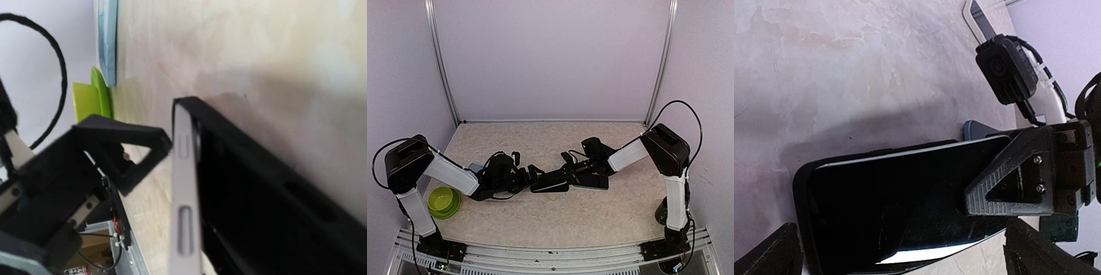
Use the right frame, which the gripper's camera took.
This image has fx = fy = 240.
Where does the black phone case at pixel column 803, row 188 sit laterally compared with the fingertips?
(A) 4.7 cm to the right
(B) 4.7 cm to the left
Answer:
B
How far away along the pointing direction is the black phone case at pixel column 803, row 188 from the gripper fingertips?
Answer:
1.8 cm
